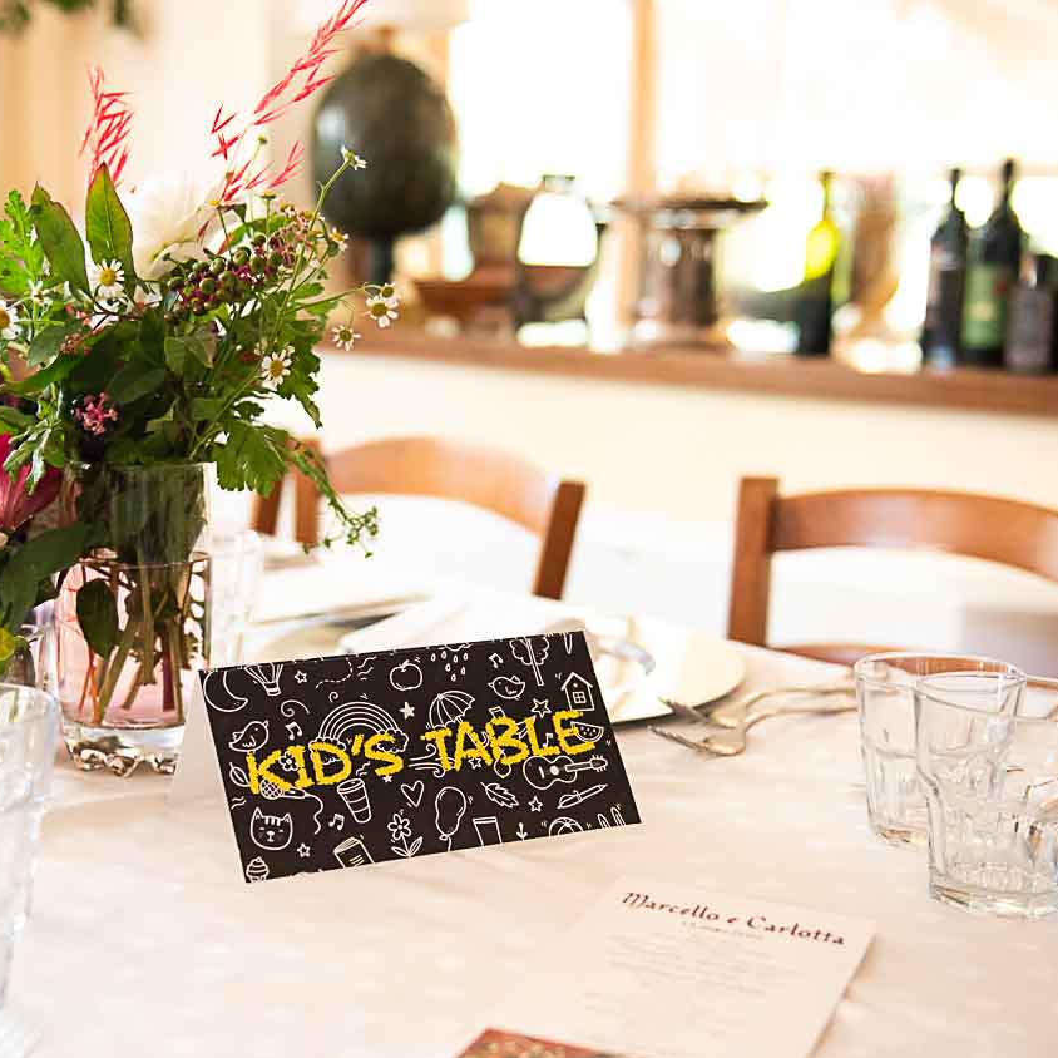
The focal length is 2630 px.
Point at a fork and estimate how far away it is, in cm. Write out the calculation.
Location: (742, 730)
Endpoints: (651, 731), (854, 705)
Size in pixels = √((854 - 651)² + (731 - 705)²) = 205 px
Real size ≈ 10.9 cm
Depth = focal length × real size / size in pixels = 2630 × 10.9 / 205 = 139.8 cm
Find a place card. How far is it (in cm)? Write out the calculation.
Location: (405, 752)
Endpoints: (179, 767), (613, 737)
Size in pixels = √((613 - 179)² + (767 - 737)²) = 435 px
Real size ≈ 20.7 cm
Depth = focal length × real size / size in pixels = 2630 × 20.7 / 435 = 125.2 cm
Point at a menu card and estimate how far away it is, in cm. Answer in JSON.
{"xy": [673, 1012], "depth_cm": 106.5}
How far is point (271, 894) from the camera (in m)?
1.179
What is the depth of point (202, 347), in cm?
127.9
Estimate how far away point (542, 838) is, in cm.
125.2
